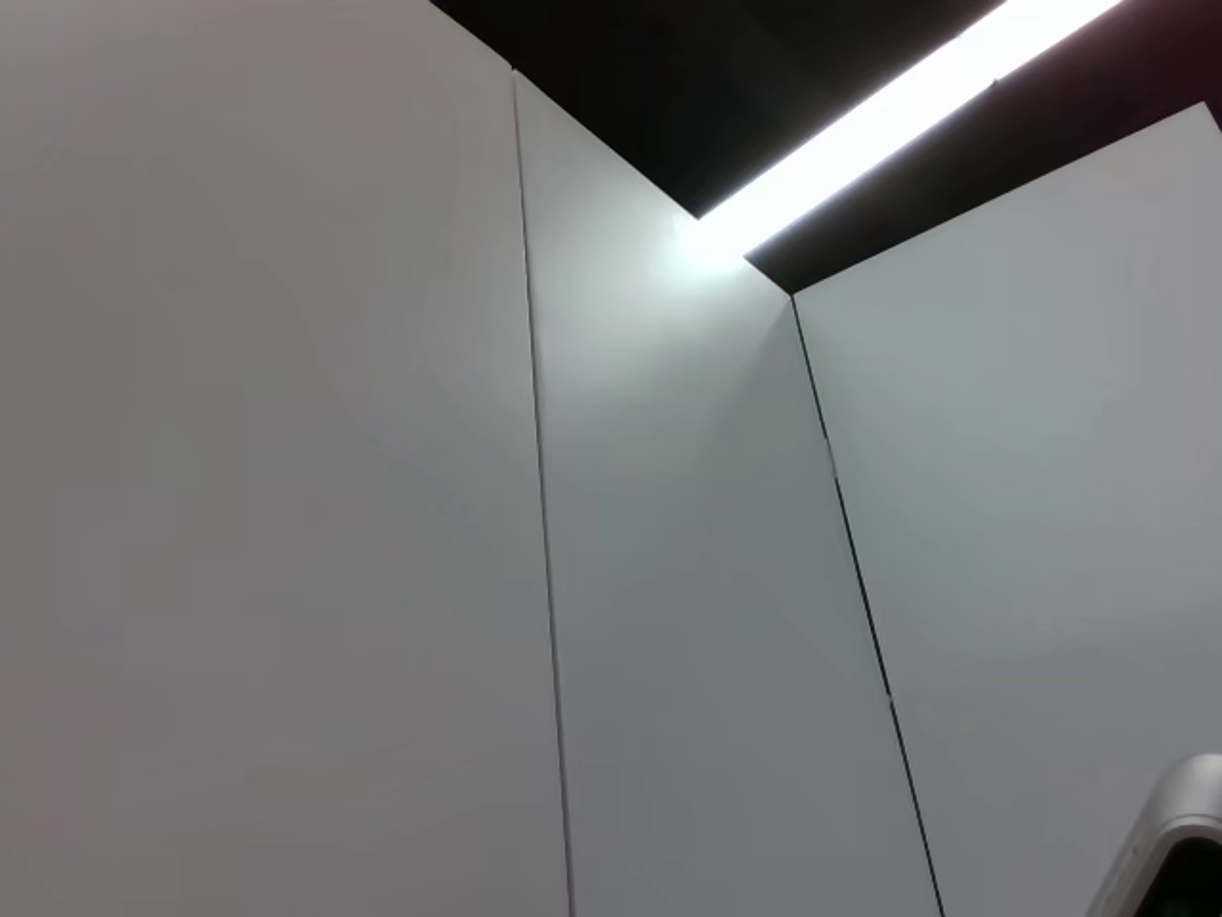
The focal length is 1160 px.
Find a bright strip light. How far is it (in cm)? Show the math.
Pixel: (898, 106)
Edge pixels: (884, 87), (917, 136)
Apparent span = √((917 - 884)² + (136 - 87)²) = 59 px
Physical span ≈ 12.6 cm
Depth = focal length × physical span / apparent span = 1160 × 12.6 / 59 = 247.7 cm
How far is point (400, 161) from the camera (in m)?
0.735
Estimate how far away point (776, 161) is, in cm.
275.6
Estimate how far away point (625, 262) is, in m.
0.941
